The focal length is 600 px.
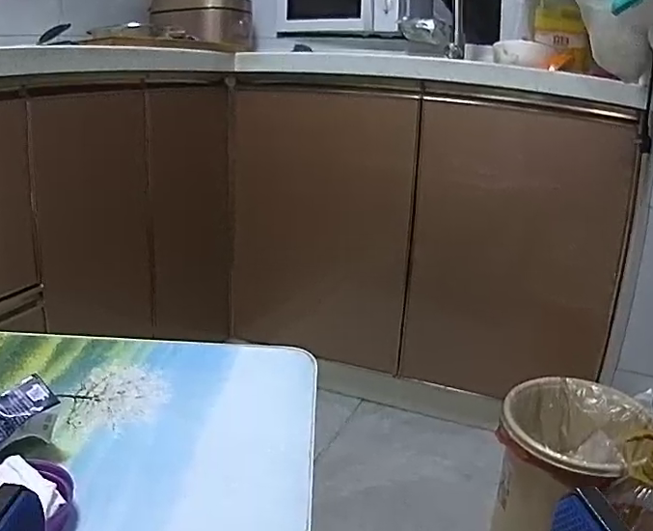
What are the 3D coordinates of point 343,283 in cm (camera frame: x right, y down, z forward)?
(4.0, 4.1, 137.1)

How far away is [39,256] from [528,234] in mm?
925

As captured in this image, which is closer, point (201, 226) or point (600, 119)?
point (600, 119)

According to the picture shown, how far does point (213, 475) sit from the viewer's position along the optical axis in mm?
423

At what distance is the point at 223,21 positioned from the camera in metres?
1.686

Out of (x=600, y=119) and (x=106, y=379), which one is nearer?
(x=106, y=379)

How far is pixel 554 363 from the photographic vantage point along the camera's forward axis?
1.218 metres

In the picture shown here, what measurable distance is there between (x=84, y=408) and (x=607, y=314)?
3.398 feet

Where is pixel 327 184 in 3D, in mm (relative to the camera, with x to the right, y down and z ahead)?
(3, -179, 1322)

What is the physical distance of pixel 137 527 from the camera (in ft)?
1.178

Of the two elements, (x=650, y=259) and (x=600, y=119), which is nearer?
(x=650, y=259)

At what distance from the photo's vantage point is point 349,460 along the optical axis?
47.29 inches

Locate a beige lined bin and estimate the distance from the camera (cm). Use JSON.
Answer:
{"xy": [560, 463], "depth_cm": 75.9}

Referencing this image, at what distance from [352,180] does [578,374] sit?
0.649 m

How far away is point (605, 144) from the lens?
1063 millimetres

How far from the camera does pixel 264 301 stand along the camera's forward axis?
147.1 cm

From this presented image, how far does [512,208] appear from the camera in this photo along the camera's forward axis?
3.846 feet

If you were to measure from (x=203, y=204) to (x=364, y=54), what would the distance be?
48.8 centimetres
